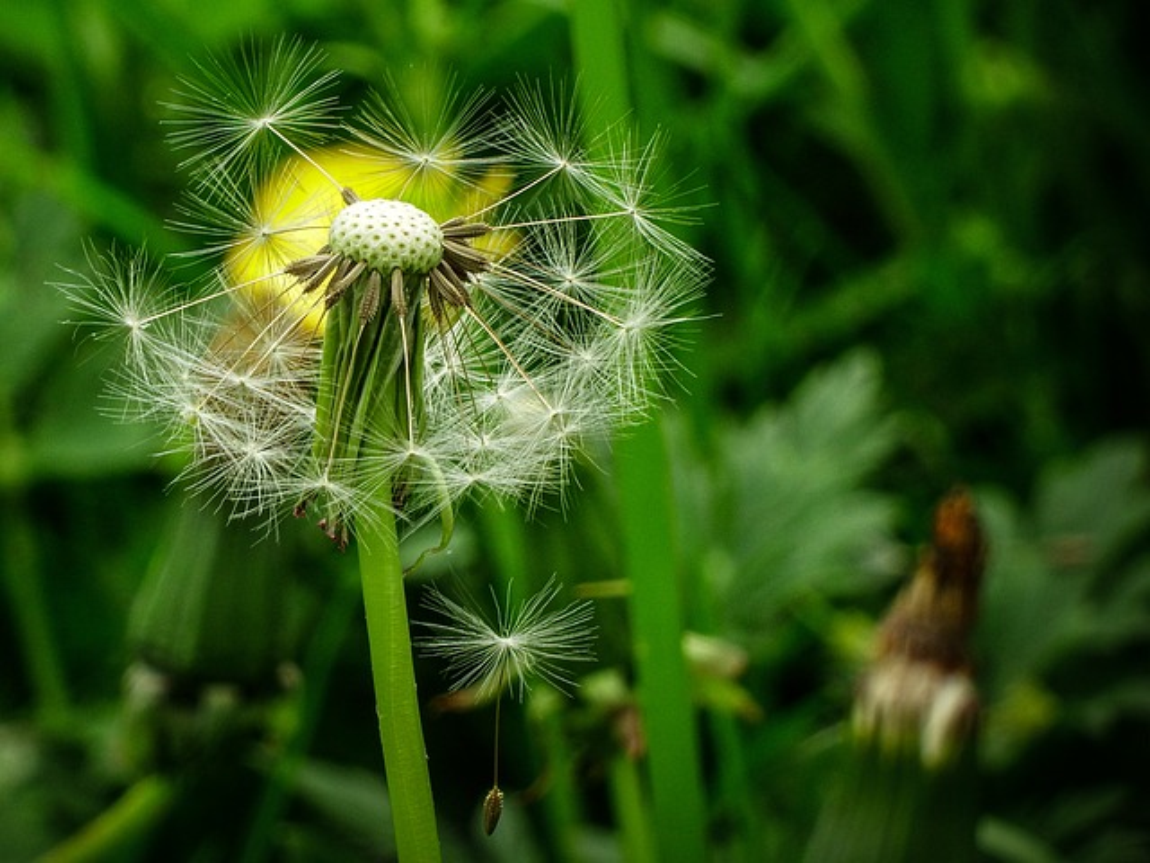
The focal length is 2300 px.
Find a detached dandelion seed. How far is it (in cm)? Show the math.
Location: (507, 655)
Edges: (484, 831), (550, 579)
Apparent span = sqrt((550 - 484)^2 + (831 - 579)^2) = 260 px
Physical span ≈ 2.0 cm
Depth = focal length * physical span / apparent span = 2300 * 2.0 / 260 = 17.7 cm
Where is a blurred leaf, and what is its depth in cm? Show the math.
Location: (807, 493)
Edges: (760, 630), (858, 353)
Apparent span = sqrt((858 - 760)^2 + (630 - 353)^2) = 294 px
Physical span ≈ 3.8 cm
Depth = focal length * physical span / apparent span = 2300 * 3.8 / 294 = 29.7 cm
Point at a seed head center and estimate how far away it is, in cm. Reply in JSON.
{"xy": [387, 236], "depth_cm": 16.4}
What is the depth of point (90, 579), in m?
0.340
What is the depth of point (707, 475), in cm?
29.7
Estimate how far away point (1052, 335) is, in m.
0.410
